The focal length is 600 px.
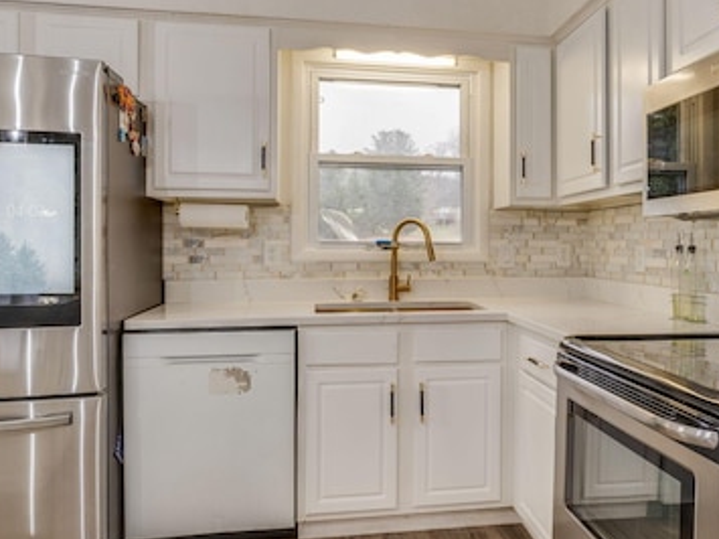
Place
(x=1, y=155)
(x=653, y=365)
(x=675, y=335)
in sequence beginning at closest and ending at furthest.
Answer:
(x=653, y=365) < (x=675, y=335) < (x=1, y=155)

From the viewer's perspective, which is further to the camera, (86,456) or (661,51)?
(86,456)

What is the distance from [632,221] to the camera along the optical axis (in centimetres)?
255

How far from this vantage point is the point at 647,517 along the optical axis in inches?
51.7

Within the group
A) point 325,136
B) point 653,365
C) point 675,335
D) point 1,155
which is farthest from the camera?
point 325,136

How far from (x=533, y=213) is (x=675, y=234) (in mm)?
892

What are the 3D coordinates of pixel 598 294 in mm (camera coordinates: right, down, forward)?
(1188, 122, 2847)

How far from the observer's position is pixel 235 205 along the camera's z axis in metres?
2.78

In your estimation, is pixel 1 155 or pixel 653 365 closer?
pixel 653 365

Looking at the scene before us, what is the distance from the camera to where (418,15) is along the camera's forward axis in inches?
103

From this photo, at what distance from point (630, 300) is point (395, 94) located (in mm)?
1531

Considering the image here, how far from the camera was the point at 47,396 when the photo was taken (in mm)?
2108

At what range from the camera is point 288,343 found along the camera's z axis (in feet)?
7.88

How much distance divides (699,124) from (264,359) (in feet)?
5.65

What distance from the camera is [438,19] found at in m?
2.63

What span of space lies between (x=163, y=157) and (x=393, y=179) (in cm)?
109

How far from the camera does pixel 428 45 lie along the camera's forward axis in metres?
2.66

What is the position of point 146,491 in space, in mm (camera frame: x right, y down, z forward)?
(-791, 836, 2390)

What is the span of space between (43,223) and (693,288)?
2.25 meters

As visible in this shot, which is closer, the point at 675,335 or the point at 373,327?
the point at 675,335

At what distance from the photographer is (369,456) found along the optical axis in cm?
243

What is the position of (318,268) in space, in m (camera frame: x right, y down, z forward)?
(-0.18, -0.01, 2.98)

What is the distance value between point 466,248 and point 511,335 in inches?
28.5
